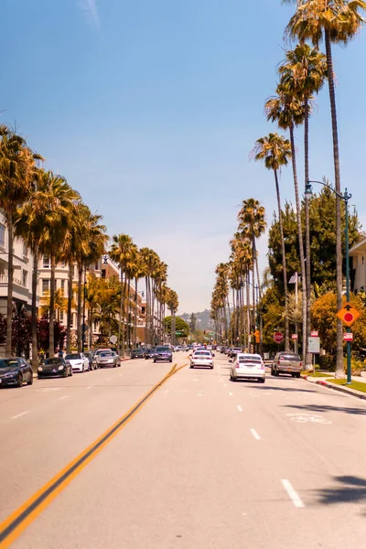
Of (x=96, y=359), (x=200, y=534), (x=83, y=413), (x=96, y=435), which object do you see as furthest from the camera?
(x=96, y=359)

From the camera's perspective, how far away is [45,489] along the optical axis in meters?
8.99

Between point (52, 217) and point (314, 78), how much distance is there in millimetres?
19064

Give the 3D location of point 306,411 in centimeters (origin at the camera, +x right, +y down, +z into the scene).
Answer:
(373, 415, 2103)

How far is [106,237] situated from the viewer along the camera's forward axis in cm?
6612

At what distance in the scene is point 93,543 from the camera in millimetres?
6520

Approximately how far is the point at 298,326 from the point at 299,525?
199 feet

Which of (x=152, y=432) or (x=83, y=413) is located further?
(x=83, y=413)

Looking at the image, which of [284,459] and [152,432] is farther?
[152,432]

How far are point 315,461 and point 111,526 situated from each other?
5.40m

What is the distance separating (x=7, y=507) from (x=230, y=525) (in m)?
2.63

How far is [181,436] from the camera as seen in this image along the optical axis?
1464cm

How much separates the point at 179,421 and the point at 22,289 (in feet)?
148

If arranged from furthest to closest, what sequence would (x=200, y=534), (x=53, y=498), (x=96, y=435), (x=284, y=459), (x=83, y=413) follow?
(x=83, y=413)
(x=96, y=435)
(x=284, y=459)
(x=53, y=498)
(x=200, y=534)

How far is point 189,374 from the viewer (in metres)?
45.9

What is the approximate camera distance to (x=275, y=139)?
199 ft

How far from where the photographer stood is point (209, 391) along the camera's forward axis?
1172 inches

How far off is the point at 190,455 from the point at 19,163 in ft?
101

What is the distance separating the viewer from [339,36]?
36.5m

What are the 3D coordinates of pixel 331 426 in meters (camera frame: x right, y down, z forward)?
(3.66, 3.75, 17.09)

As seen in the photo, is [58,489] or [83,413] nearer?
[58,489]

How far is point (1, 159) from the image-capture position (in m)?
38.4

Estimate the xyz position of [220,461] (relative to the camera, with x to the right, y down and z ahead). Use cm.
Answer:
(61, 309, 1147)
